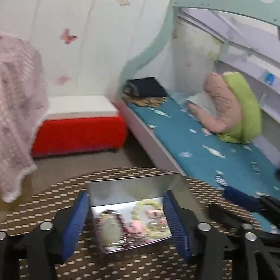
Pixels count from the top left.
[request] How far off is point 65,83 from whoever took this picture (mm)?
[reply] 1202
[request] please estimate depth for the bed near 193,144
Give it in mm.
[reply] 1081
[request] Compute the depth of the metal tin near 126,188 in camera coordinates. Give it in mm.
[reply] 228
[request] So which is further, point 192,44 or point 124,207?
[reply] point 192,44
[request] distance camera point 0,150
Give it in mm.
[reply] 438
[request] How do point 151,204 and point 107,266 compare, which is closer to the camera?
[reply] point 107,266
